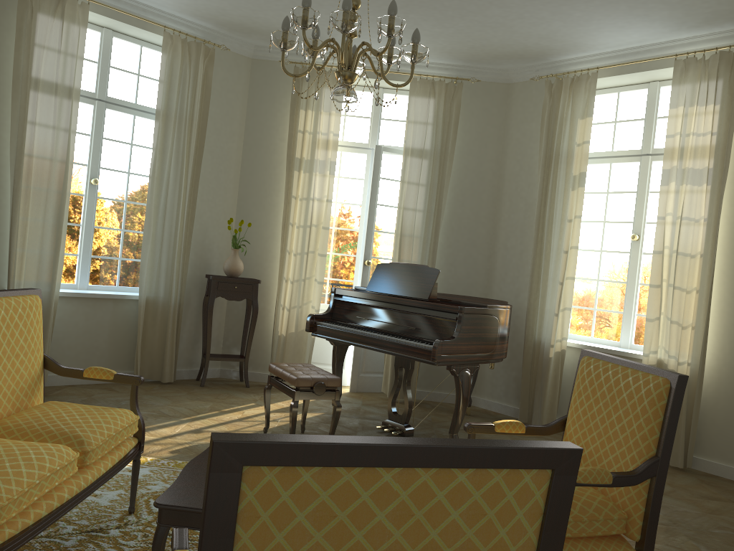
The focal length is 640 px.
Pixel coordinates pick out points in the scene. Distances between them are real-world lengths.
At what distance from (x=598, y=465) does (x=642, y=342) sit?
11.8 ft

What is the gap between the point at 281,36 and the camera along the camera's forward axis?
9.64 feet

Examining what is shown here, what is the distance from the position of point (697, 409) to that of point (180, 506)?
4.45m

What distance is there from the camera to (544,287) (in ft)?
20.4

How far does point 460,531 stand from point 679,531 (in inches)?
131

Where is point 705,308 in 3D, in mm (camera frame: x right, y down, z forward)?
(2749, 265, 5159)

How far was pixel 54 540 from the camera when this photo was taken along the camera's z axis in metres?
2.85

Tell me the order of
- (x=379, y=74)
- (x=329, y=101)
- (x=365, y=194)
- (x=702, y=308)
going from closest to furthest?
(x=379, y=74) → (x=702, y=308) → (x=329, y=101) → (x=365, y=194)

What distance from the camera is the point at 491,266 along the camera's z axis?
22.5 ft

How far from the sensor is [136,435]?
3.20 meters

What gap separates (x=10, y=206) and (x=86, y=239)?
3.04ft

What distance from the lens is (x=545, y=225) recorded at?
6243mm

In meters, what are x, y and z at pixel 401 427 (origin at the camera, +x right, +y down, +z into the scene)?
(0.28, 1.27, 5.31)

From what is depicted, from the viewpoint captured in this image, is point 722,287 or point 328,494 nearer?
point 328,494

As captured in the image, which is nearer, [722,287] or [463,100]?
[722,287]

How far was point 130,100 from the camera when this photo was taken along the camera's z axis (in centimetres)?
637

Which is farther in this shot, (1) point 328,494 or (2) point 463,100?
(2) point 463,100

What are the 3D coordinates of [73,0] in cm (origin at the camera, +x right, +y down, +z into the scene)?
(-253, -237, 547)

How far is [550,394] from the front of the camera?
6008mm

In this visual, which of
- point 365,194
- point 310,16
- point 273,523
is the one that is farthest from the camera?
point 365,194

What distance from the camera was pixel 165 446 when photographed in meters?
4.37

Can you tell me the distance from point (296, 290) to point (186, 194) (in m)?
1.49

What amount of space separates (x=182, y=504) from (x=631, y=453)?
173cm
